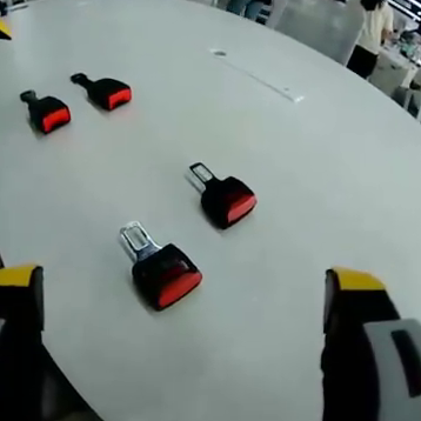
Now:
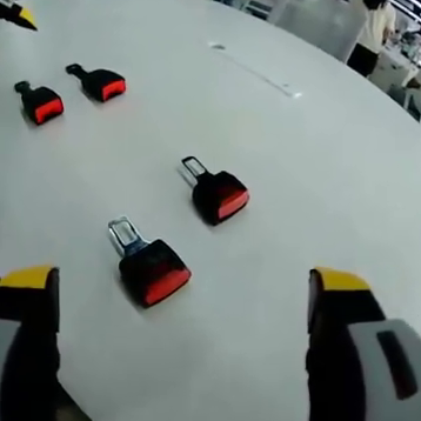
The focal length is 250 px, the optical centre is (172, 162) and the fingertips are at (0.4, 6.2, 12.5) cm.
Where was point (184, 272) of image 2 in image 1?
[196, 275]
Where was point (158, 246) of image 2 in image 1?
[169, 250]
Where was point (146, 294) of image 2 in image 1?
[159, 297]
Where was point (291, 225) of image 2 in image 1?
[298, 227]
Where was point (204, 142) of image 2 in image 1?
[209, 149]
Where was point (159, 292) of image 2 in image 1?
[171, 294]
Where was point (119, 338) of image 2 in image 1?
[132, 340]
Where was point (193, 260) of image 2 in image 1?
[204, 263]
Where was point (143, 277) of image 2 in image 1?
[155, 281]
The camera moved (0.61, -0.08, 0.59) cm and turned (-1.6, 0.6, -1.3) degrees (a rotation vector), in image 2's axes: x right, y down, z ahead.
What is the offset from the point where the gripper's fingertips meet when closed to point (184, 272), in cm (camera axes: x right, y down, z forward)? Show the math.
Match in image 1: (196, 275)
Lens distortion: too large to triangulate
Depth ~ 19.6 cm
Right of the camera ~ 1.0 cm
Down from the camera ~ 9.3 cm
From the fingertips = (right, down, depth) - fingertips = (1.0, 9.3, 19.6) - (0.4, 6.2, 12.5) = (0.6, 3.1, 7.1) cm
Between the fingers? no
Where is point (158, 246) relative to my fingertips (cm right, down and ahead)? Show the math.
Match in image 1: (169, 250)
Lens distortion: small
Without the rotation = (169, 250) rotated by (1.6, -0.6, 1.3) degrees = (165, 242)
Parallax in x = 165 - 158 = 7 px, too small to triangulate
Depth ~ 20.7 cm
Right of the camera ~ -1.2 cm
Down from the camera ~ 7.3 cm
From the fingertips = (right, down, depth) - fingertips = (-1.2, 7.3, 20.7) - (0.4, 6.2, 12.5) = (-1.6, 1.1, 8.2) cm
Between the fingers? no
